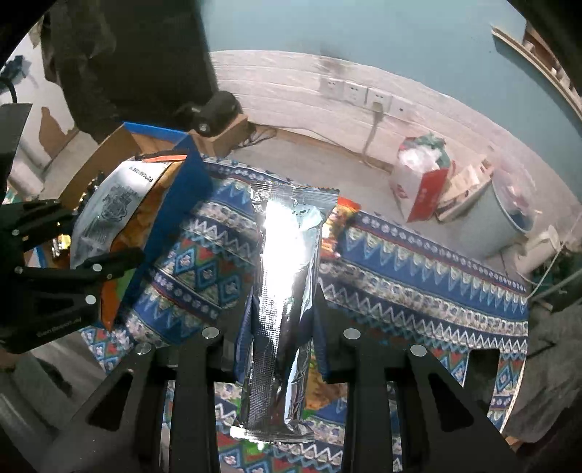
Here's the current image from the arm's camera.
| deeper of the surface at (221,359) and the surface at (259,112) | the surface at (259,112) |
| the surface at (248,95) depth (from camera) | 85 cm |
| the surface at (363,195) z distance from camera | 80 cm |
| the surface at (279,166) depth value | 89 cm |
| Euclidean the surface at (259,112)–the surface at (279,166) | 30 cm |
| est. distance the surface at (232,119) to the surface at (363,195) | 65 cm |
